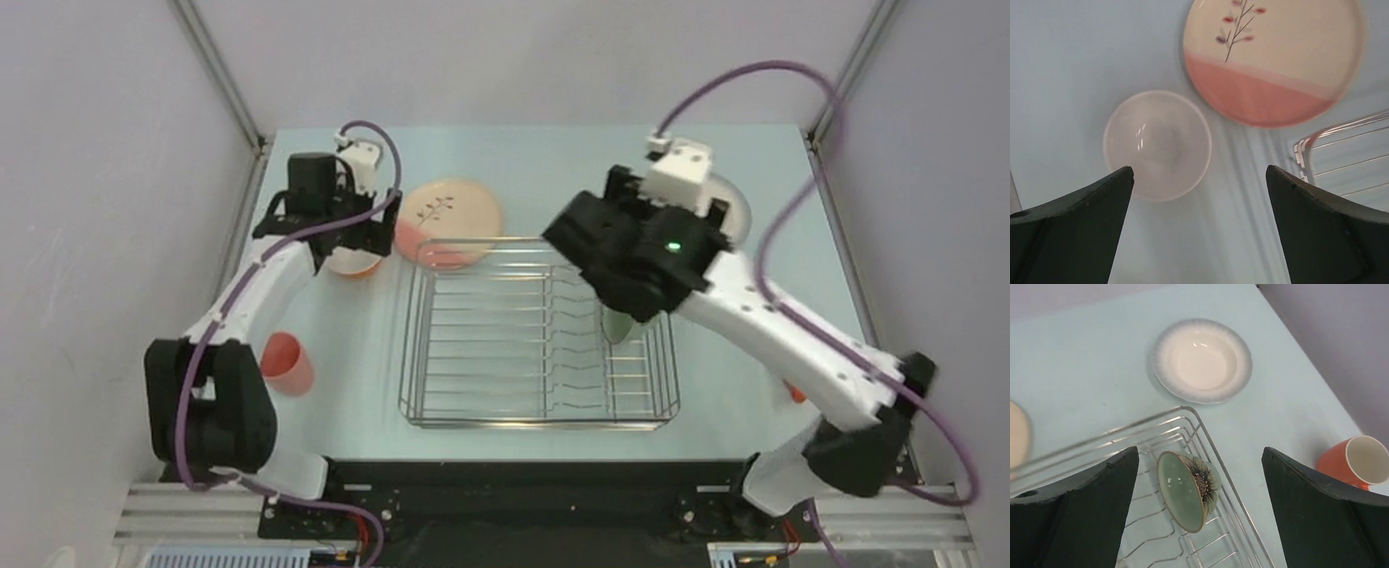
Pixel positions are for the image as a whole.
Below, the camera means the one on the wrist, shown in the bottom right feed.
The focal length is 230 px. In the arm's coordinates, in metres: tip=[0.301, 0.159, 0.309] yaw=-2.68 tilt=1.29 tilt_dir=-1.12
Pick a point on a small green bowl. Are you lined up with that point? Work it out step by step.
Small green bowl: at (1188, 499)
Going straight down, the gripper lands at: (1195, 488)
Error right in the image ≈ -0.009 m
Error up in the image ≈ -0.009 m
Image right, in the arm's axes = (cos(yaw), sin(yaw)) = (cos(-2.68), sin(-2.68)) = (-0.895, -0.445)
Image up, in the arm's axes = (-sin(yaw), cos(yaw)) = (0.445, -0.895)
Move = error right × image right + error up × image up = -0.009 × (-0.895, -0.445) + (-0.009) × (0.445, -0.895) = (0.004, 0.012) m
Goal = tip + move = (0.301, 0.159) + (0.004, 0.012) = (0.305, 0.171) m
Distance to move = √(0.004² + 0.012²) = 0.013 m
Lined up (within 0.02 m)? 0.013 < 0.02, so yes
